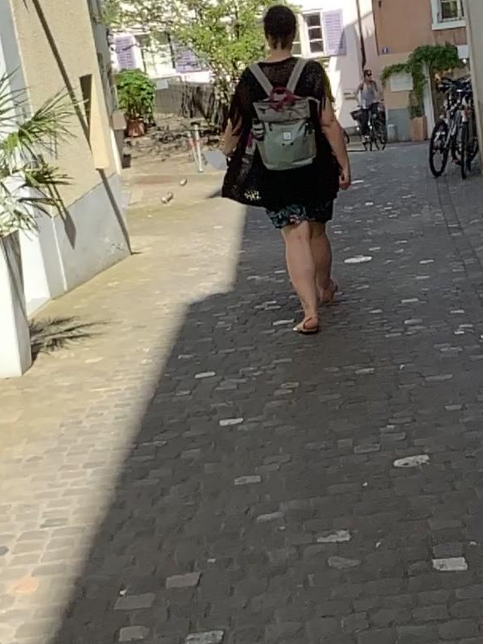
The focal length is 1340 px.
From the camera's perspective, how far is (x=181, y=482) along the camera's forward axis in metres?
4.50

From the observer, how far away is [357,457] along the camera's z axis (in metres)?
4.52

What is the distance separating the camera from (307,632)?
3226 millimetres

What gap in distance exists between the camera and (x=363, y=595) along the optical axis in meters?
3.40
